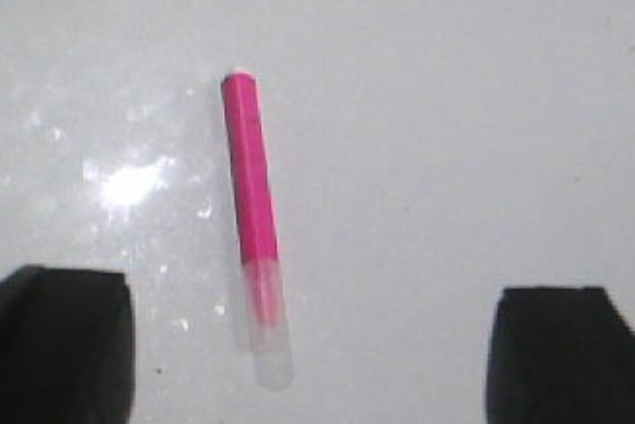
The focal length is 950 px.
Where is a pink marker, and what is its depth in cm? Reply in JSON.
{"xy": [250, 171], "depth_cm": 39.9}
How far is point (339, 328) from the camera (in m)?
0.38
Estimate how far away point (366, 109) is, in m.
0.44
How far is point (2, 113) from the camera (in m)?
0.42
